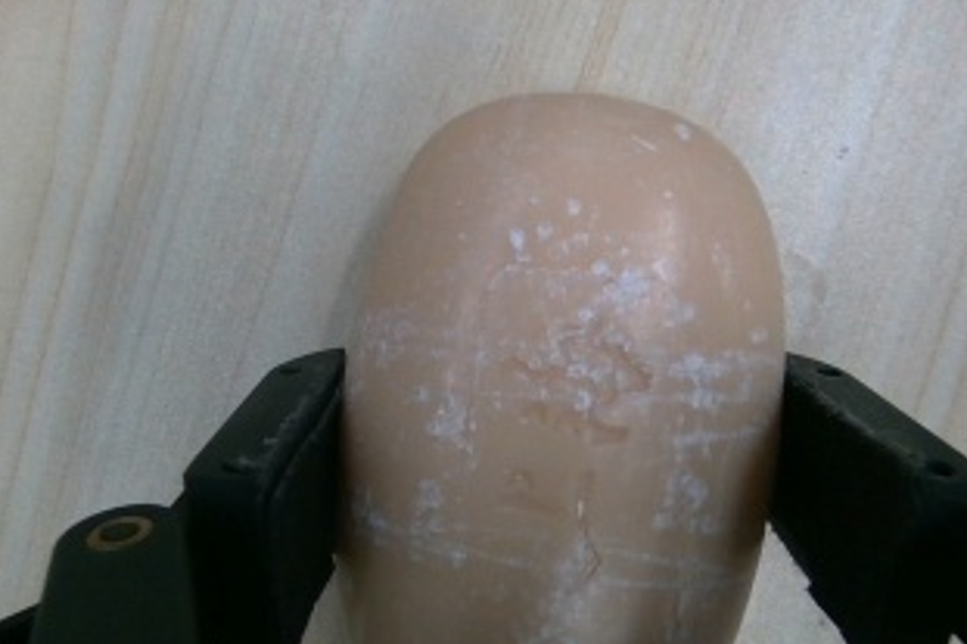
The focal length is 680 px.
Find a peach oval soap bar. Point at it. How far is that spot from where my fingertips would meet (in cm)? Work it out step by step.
Where the fingertips would meet: pixel (552, 393), depth ≈ 11.2 cm
Peach oval soap bar: pixel (567, 350), depth ≈ 7.0 cm
Ahead = object depth − fingertip depth = 7.0 − 11.2 = -4.2 cm
Right of the fingertips ≈ -0.2 cm
Down from the fingertips ≈ -0.7 cm
Distance = √(ahead² + right² + down²) = √((-4.2)² + (-0.2)² + (-0.7)²) = 4.3 cm
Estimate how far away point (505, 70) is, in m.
0.105
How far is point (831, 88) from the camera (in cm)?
10.5
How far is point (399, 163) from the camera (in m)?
0.106
